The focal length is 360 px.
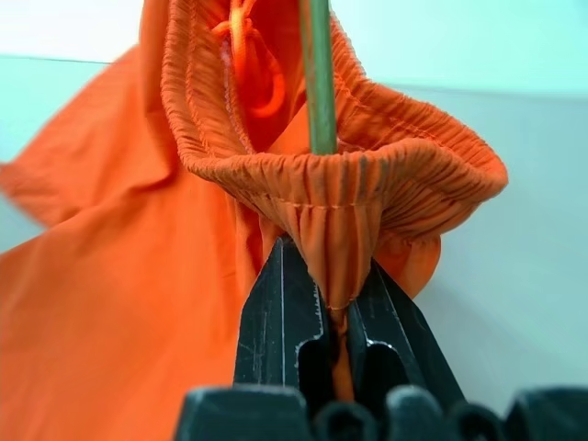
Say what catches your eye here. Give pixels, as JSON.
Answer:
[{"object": "hanger", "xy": [317, 73]}]

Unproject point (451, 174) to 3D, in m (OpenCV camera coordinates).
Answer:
(0.029, -0.008, 0.064)

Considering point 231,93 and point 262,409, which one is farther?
point 231,93

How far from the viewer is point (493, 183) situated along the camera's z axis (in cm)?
7.1

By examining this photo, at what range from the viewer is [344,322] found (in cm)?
6.8

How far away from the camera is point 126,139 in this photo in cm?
25.4

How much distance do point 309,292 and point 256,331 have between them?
11 millimetres

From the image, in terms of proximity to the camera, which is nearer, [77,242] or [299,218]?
[299,218]

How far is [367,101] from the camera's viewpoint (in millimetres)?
78

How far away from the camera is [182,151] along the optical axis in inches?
3.50

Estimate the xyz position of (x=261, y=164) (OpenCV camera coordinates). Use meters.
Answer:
(-0.005, -0.009, 0.060)

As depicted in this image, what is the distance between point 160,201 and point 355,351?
0.658 feet

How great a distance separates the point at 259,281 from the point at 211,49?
0.268 feet

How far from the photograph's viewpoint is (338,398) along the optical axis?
0.203ft

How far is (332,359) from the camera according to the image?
6.4 cm

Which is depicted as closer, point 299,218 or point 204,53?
point 299,218

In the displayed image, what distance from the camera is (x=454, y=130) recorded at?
0.078 meters
